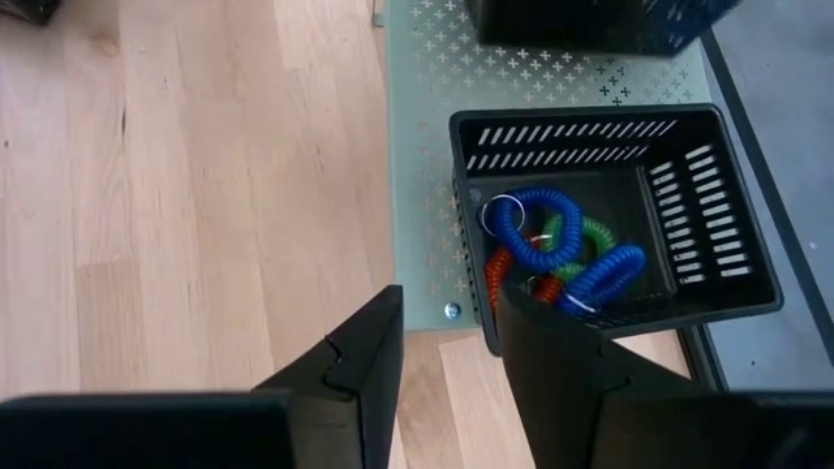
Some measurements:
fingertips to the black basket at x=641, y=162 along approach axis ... 17.0 cm.
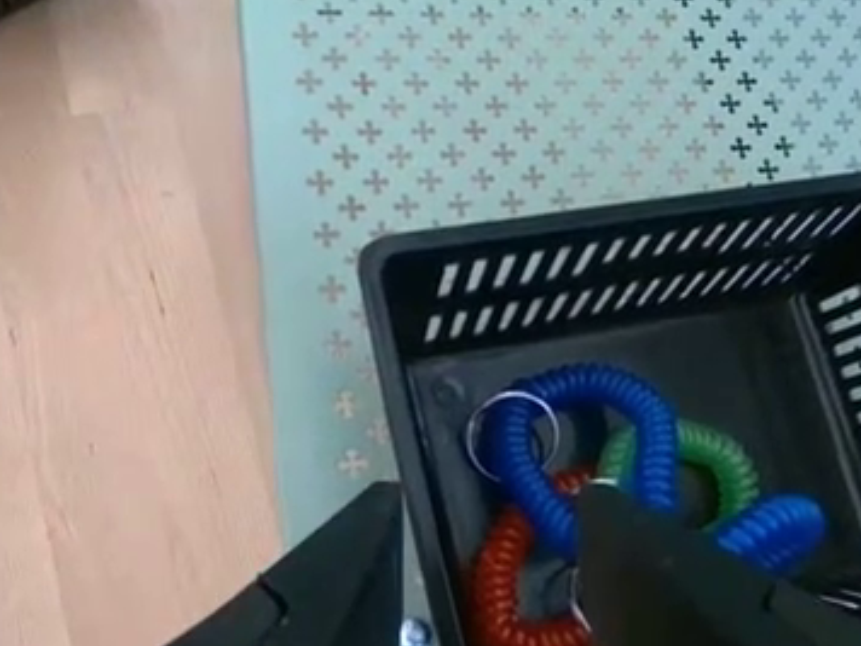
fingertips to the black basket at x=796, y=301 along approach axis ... 13.7 cm.
